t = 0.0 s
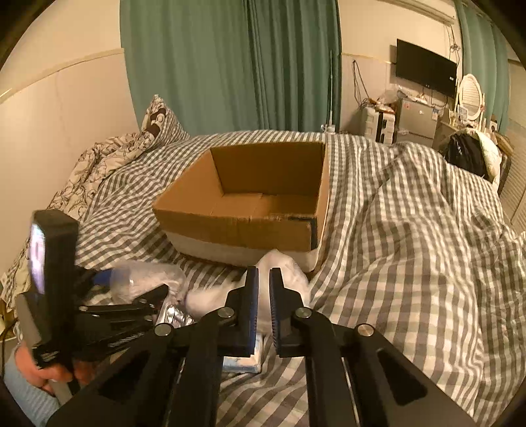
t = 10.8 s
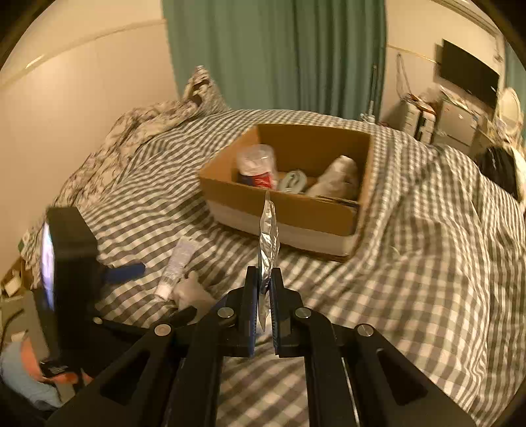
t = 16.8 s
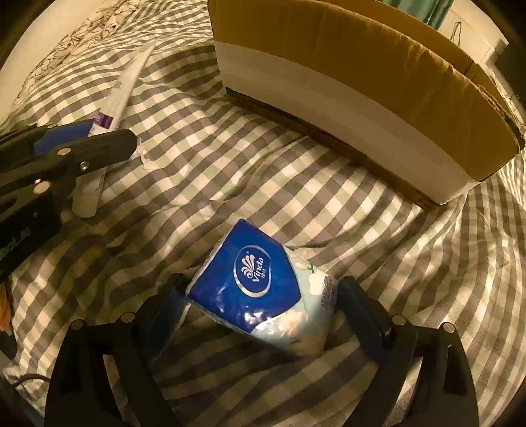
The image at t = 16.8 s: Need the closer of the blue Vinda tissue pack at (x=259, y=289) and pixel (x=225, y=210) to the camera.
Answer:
the blue Vinda tissue pack at (x=259, y=289)
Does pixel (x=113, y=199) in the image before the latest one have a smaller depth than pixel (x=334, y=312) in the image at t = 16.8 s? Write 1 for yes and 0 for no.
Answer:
0
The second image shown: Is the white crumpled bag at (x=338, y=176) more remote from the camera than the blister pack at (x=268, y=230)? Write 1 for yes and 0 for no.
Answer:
1
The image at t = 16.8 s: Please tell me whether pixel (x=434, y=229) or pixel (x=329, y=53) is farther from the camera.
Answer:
pixel (x=434, y=229)
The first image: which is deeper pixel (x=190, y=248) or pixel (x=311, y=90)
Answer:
pixel (x=311, y=90)
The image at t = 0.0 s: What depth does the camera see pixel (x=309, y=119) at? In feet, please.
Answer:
6.7 feet
